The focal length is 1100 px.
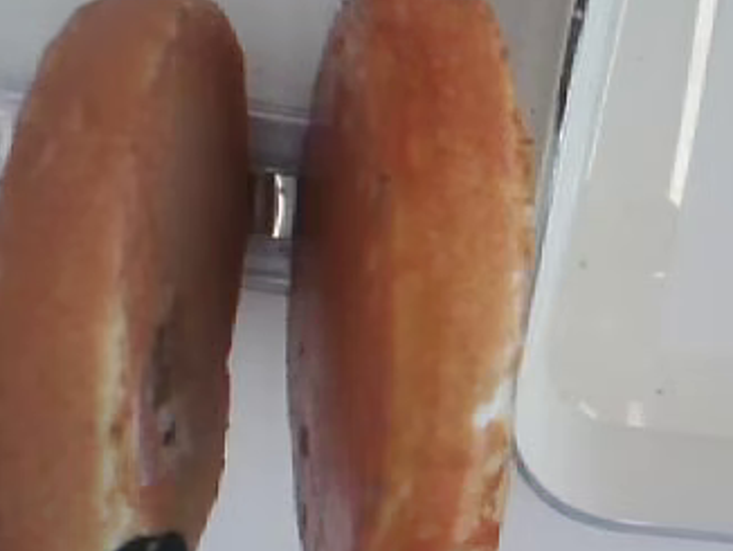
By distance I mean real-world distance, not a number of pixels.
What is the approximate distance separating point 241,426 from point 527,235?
13.0cm

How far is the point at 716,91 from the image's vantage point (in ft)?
0.68

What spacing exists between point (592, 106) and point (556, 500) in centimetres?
7.8

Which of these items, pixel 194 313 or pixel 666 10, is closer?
pixel 194 313

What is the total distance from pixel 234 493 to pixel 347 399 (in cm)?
11.6

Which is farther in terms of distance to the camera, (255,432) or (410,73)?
(255,432)

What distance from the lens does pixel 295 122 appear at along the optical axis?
21.3 cm

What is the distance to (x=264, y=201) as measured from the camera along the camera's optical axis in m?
0.22

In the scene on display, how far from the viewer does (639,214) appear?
0.712ft

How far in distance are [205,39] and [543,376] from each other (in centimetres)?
10.8

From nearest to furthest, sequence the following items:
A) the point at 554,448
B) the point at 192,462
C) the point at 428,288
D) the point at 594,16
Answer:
the point at 428,288, the point at 192,462, the point at 594,16, the point at 554,448

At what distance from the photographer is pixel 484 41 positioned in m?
0.14

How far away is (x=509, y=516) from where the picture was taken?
9.88 inches

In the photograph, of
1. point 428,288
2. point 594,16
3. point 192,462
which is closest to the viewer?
point 428,288

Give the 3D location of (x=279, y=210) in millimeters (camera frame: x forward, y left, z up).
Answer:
(217, 17, 13)

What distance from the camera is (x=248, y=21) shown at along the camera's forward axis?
0.21m

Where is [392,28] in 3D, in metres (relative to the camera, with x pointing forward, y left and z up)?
(0.141, -0.003, 0.031)

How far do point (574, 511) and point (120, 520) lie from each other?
0.11 m

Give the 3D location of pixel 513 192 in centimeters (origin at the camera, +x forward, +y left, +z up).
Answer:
(12.7, -1.7, 1.0)

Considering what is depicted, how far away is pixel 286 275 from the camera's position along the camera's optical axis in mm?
223

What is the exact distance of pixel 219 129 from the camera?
0.17 metres

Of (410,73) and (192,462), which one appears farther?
(192,462)

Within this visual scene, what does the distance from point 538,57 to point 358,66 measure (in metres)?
0.07
